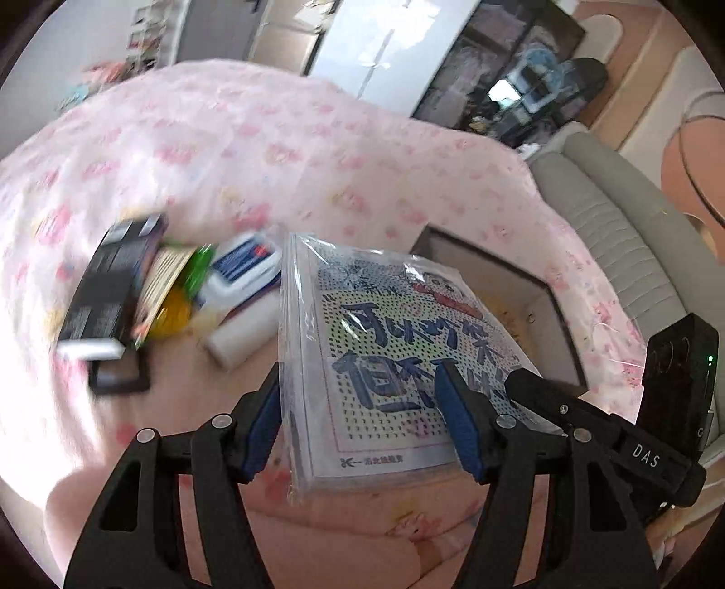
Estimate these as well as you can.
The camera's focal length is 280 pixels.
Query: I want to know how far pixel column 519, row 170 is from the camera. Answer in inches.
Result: 40.1 inches
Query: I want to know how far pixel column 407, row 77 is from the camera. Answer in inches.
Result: 57.1 inches
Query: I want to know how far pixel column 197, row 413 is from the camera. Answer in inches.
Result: 8.6 inches
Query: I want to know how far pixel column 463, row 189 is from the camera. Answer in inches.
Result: 32.1 inches
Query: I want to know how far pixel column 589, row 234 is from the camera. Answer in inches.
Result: 29.8 inches
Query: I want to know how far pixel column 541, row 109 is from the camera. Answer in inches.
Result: 56.8 inches
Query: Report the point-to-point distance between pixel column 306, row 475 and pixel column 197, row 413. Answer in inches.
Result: 8.2 inches
